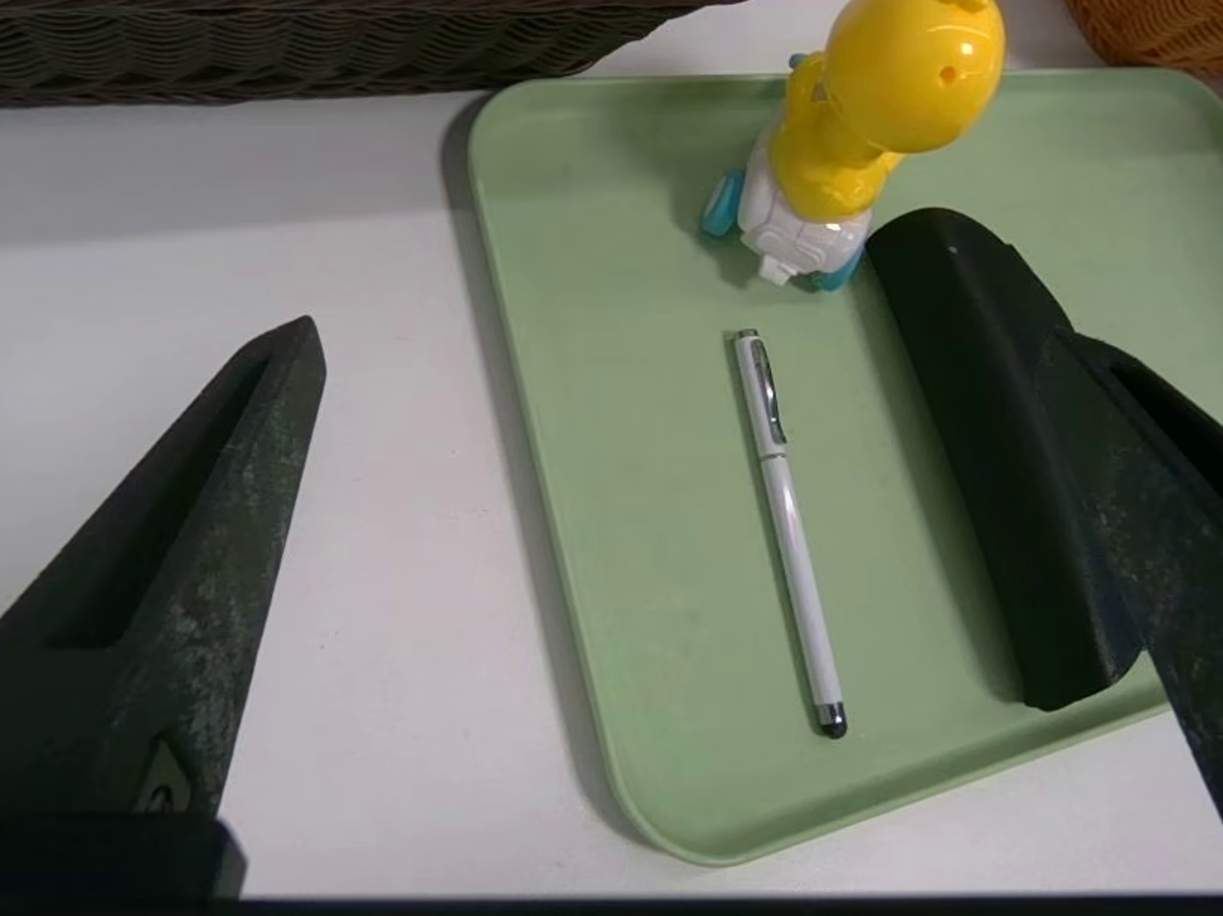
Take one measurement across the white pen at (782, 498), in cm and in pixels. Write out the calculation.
Physical size ≈ 13.8 cm
Endpoints: (746, 329), (834, 736)
Size in the image = √((834 - 746)² + (736 - 329)²) = 416 px
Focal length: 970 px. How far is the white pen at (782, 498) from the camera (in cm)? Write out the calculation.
Depth = focal length × physical size / size in the image = 970 × 13.8 / 416 = 32.2 cm
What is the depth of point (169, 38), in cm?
26.7
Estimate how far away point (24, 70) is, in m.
0.28
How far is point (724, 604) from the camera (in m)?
0.31
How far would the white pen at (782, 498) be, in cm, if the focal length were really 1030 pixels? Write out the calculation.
Depth = focal length × physical size / size in the image = 1030 × 13.8 / 416 = 34.2 cm
